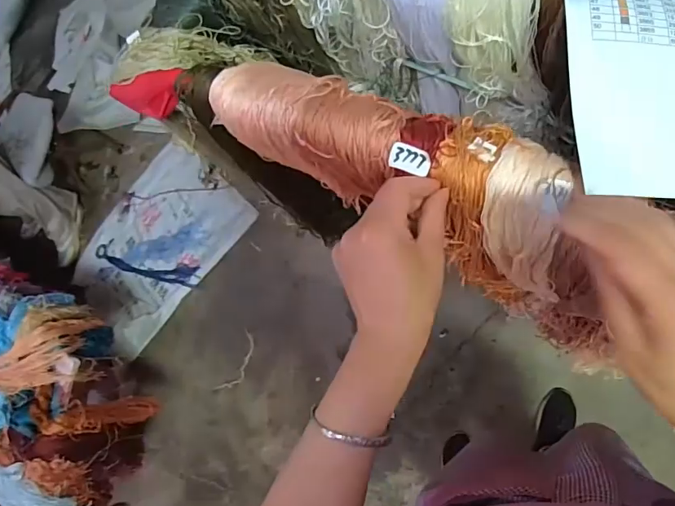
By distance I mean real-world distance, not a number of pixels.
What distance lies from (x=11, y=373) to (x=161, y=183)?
868mm

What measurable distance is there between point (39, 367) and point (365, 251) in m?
0.970

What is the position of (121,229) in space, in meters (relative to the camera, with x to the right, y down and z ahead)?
(-0.768, -0.109, 1.687)

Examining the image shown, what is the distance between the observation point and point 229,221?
160.2cm

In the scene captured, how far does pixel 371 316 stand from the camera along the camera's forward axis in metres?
0.345

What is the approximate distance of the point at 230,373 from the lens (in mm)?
1432

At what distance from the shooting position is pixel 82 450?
1.003 m

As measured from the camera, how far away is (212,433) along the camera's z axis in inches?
57.92

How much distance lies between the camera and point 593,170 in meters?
0.331

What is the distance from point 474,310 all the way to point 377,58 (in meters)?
0.856

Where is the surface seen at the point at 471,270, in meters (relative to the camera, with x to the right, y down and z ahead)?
(0.146, 0.018, 0.542)

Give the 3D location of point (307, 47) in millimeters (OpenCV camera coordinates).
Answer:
(-43, -243, 564)

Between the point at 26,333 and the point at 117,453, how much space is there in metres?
0.374

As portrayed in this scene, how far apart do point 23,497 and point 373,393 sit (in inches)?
40.08

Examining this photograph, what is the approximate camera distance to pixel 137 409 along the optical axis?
1.167 metres

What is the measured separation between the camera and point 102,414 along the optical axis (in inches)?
43.21

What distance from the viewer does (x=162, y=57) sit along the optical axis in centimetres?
44.3

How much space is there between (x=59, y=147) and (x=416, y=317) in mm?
1899
